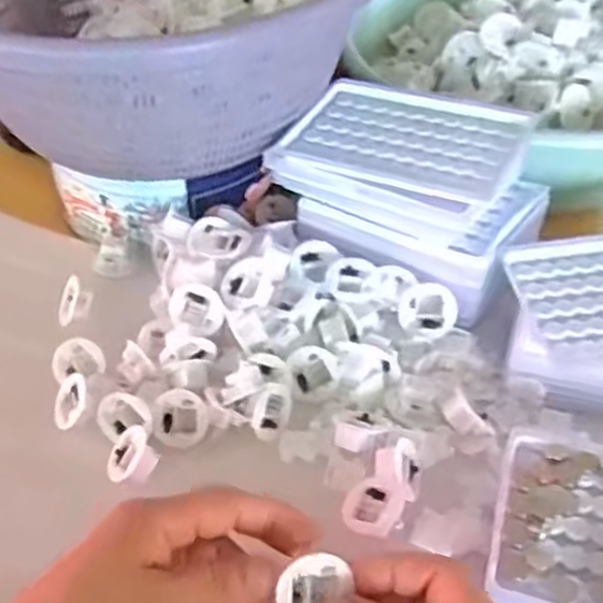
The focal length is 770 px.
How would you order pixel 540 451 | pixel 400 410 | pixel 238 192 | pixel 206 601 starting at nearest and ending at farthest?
pixel 206 601 → pixel 540 451 → pixel 400 410 → pixel 238 192

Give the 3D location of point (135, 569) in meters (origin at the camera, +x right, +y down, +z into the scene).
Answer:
(-0.065, 0.105, 0.287)

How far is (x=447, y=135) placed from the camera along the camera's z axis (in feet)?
1.594

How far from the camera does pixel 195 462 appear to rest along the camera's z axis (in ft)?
1.406

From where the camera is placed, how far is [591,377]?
425 millimetres

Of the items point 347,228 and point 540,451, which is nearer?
point 540,451

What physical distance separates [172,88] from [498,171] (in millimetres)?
184

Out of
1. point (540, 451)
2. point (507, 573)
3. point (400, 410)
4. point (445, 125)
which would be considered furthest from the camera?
point (445, 125)

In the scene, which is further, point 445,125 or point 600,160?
point 600,160

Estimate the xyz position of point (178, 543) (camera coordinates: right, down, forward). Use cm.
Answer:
(-5.0, 9.9, 30.3)

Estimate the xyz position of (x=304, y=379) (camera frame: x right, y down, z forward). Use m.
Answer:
(0.001, 0.047, 0.456)

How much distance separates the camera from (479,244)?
475 millimetres

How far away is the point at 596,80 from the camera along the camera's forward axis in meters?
0.566

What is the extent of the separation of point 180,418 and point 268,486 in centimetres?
6.3

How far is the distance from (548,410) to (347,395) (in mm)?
116

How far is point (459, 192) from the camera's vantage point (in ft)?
1.456

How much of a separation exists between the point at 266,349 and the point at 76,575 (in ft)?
0.672

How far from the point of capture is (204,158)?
478 millimetres

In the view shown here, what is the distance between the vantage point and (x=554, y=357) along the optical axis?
420 millimetres

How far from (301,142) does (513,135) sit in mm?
123

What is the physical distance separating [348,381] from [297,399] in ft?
0.105

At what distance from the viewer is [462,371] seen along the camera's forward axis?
45.9 centimetres
